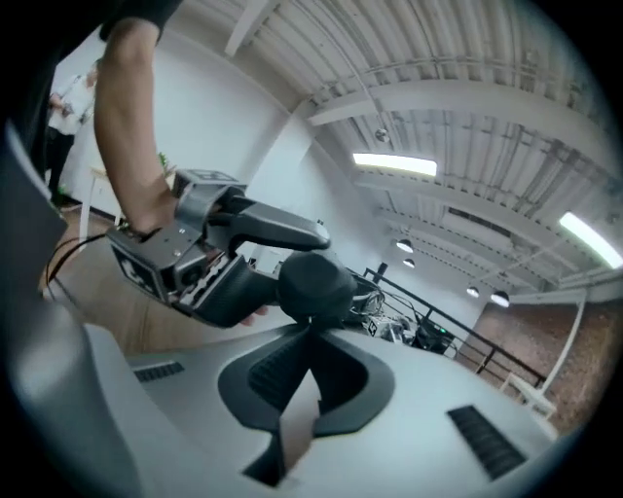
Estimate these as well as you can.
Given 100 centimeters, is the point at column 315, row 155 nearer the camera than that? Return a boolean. False
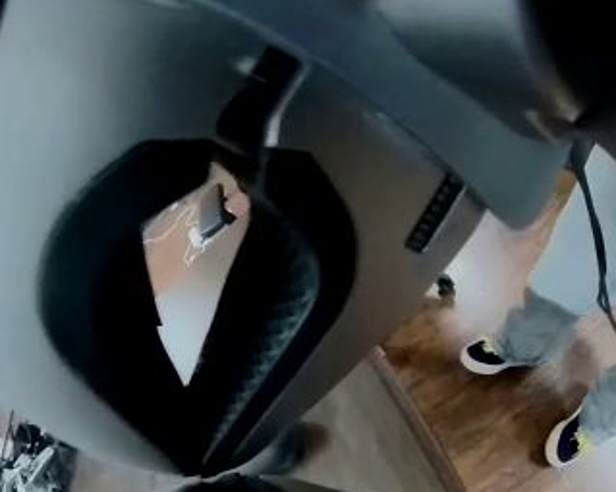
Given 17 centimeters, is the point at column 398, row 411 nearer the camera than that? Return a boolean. False
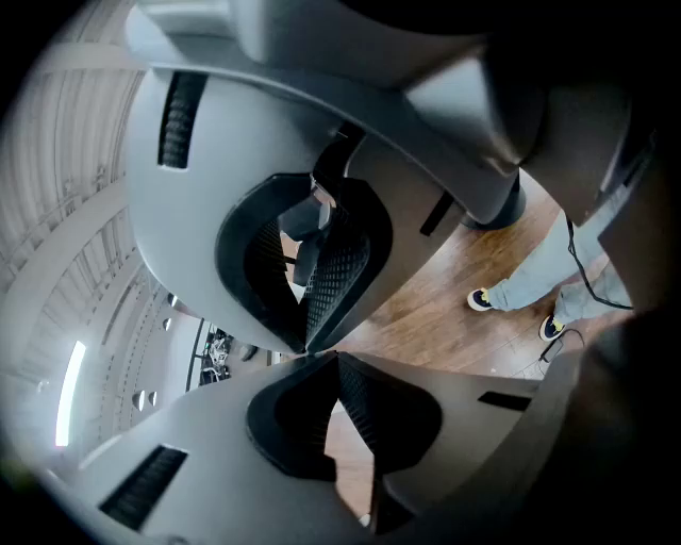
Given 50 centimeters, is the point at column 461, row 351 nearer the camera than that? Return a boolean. False
